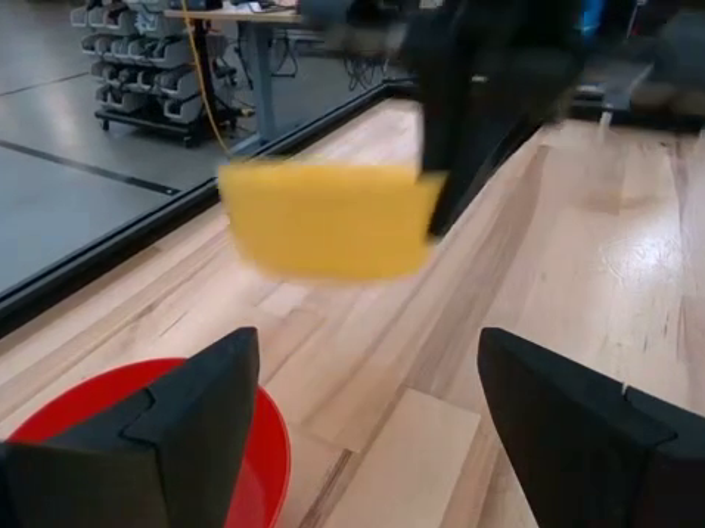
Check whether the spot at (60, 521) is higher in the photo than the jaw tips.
No.
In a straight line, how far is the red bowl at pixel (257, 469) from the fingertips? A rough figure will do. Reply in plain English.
The distance from the fingertips to the red bowl at pixel (257, 469) is 0.14 m.
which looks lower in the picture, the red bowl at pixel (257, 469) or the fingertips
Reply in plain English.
The red bowl at pixel (257, 469) is lower in the picture.
